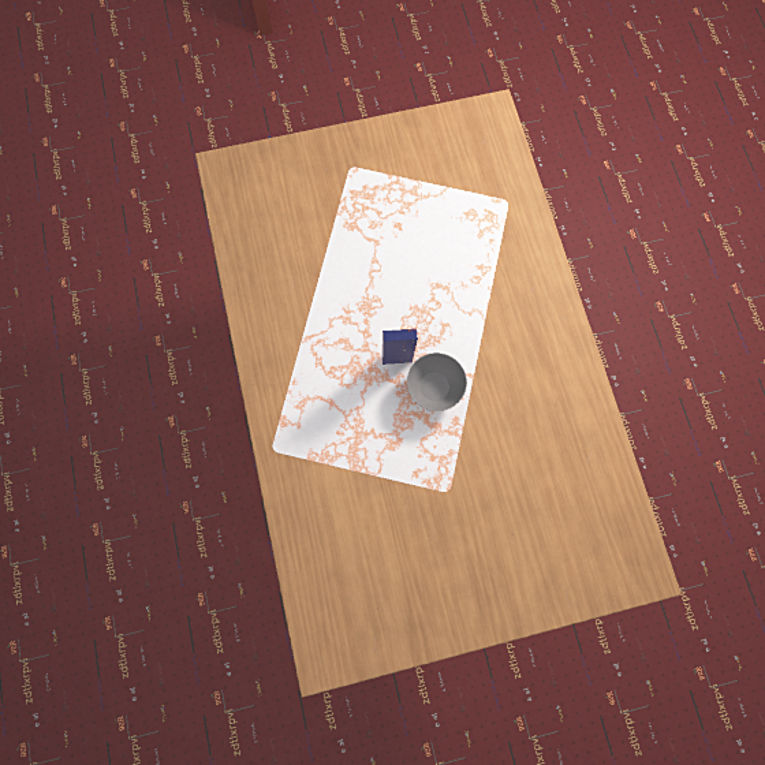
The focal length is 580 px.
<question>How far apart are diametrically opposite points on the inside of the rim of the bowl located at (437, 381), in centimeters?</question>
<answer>10.1 centimetres</answer>
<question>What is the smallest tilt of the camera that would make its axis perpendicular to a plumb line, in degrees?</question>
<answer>77 degrees</answer>
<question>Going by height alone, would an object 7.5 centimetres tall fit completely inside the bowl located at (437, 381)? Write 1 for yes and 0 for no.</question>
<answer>0</answer>
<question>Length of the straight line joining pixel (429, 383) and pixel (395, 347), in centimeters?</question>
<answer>12.3 centimetres</answer>
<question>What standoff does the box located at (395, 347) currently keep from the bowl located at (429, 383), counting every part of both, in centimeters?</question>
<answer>0.9 centimetres</answer>
